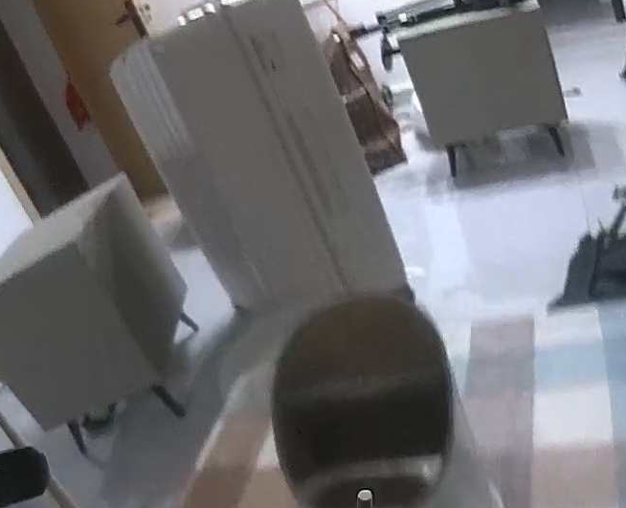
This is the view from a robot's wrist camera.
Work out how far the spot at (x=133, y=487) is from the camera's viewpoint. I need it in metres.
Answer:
1.119 metres.
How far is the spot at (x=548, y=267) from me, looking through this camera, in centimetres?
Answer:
122.2 centimetres.
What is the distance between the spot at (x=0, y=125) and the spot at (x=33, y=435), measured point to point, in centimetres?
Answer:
322.1 centimetres.
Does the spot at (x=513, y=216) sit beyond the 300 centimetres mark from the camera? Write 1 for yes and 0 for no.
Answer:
0
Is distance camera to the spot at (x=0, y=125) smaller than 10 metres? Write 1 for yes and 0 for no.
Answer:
1
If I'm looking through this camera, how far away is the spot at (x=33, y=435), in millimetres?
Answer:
1497 millimetres.
